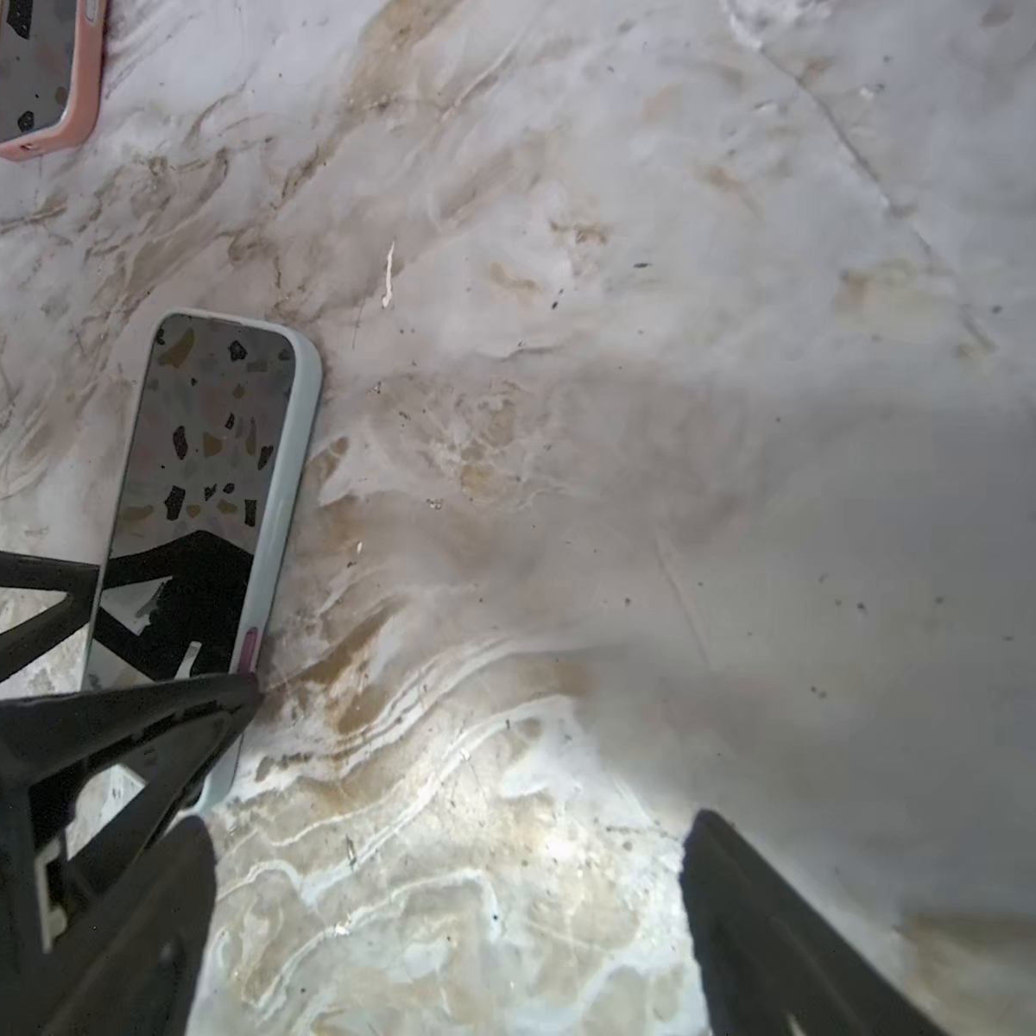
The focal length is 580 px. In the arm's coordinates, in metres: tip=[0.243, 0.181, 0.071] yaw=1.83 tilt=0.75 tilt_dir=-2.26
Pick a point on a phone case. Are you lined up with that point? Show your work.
Phone case: at (73, 127)
Spot straight below the gripper: (554, 755)
Offset right in the picture ≈ -0.196 m
Offset up in the picture ≈ 0.217 m
Picture right, in the arm's axes = (cos(yaw), sin(yaw)) = (cos(1.83), sin(1.83)) = (-0.256, 0.967)
Picture up, in the arm's axes = (-sin(yaw), cos(yaw)) = (-0.967, -0.256)
Move = offset right × picture right + offset up × picture up = -0.196 × (-0.256, 0.967) + 0.217 × (-0.967, -0.256) = (-0.160, -0.245) m
New position = tip + move = (0.243, 0.181) + (-0.160, -0.245) = (0.083, -0.064) m
Length of the move = √((-0.160)² + (-0.245)²) = 0.293 m
Lined up (within 0.02 m)? 0.293 ≥ 0.02, so no
